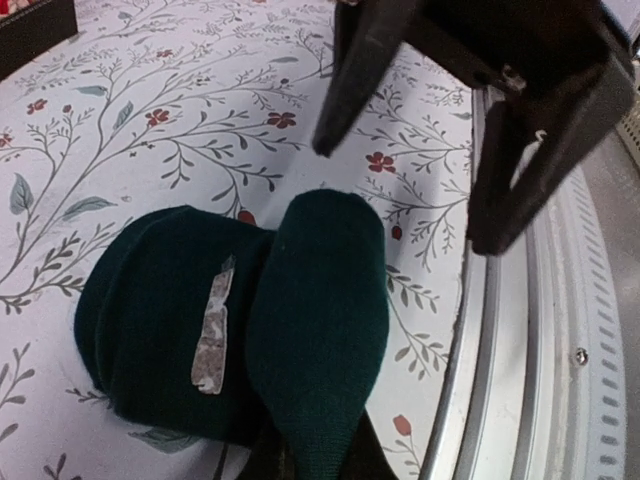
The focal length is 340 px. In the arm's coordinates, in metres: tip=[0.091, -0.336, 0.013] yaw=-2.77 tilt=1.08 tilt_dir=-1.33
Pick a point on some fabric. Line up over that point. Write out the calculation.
Fabric: at (318, 320)
Where the gripper would land: (318, 407)
Offset right in the image: about -0.007 m
Offset up in the image: about 0.018 m
Image right, in the arm's axes = (cos(yaw), sin(yaw)) = (cos(-2.77), sin(-2.77)) = (-0.932, -0.363)
Image up, in the arm's axes = (-sin(yaw), cos(yaw)) = (0.363, -0.932)
Move = offset right * image right + offset up * image up = -0.007 * (-0.932, -0.363) + 0.018 * (0.363, -0.932) = (0.013, -0.014) m
Goal = tip + move = (0.091, -0.336) + (0.013, -0.014) = (0.104, -0.350) m
Length of the move = sqrt(0.013^2 + (-0.014)^2) = 0.019 m
Lined up before the move (within 0.02 m)? 0.019 < 0.02, so yes
